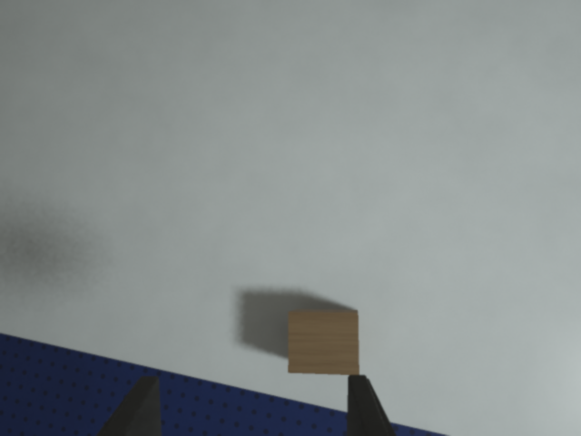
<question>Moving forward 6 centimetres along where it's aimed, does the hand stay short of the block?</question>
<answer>yes</answer>
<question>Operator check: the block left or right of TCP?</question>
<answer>right</answer>
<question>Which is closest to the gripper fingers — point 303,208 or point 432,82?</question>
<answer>point 303,208</answer>
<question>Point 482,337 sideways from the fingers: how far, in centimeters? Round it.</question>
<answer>15 centimetres right</answer>
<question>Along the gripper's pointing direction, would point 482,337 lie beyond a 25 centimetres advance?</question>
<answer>no</answer>
